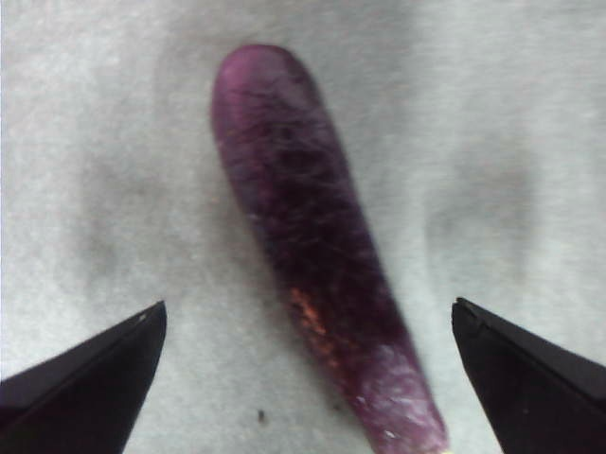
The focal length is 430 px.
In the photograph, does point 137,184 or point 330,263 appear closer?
point 330,263

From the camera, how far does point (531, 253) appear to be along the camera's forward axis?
6.69 inches

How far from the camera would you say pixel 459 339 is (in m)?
0.129

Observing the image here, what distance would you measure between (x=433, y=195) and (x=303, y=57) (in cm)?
7.4

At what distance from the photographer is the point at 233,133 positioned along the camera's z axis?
0.138 metres

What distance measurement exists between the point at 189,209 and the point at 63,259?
0.160 ft

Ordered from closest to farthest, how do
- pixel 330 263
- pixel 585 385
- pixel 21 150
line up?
pixel 585 385, pixel 330 263, pixel 21 150

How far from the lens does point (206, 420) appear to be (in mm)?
159

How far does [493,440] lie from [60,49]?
0.726 feet

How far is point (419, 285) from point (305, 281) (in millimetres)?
54

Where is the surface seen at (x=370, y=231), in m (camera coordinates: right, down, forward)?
(0.023, 0.001, 0.165)

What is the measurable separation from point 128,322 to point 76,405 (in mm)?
28

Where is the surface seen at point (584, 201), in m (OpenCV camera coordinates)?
(0.109, -0.010, 0.172)

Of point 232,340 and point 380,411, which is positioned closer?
point 380,411

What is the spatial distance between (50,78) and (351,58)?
0.113 metres

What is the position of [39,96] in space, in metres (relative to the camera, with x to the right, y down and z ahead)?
(-0.100, -0.049, 0.160)

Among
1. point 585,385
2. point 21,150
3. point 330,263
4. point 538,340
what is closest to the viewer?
point 585,385

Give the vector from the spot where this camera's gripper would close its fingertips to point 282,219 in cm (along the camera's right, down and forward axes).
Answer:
(-0.9, -2.9, 0.2)

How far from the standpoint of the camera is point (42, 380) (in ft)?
0.279

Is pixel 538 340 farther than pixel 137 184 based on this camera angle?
No

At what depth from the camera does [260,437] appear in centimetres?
16.1

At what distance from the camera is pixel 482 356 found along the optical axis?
0.115 metres

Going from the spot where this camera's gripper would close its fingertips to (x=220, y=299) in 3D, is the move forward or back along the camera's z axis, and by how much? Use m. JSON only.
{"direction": "forward", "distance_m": 0.029}

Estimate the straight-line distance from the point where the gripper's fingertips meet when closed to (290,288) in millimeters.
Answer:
11

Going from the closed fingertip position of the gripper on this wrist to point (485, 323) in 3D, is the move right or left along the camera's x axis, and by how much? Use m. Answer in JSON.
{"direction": "right", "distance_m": 0.046}

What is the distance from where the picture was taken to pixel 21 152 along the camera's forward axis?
0.158 m

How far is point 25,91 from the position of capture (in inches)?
6.27
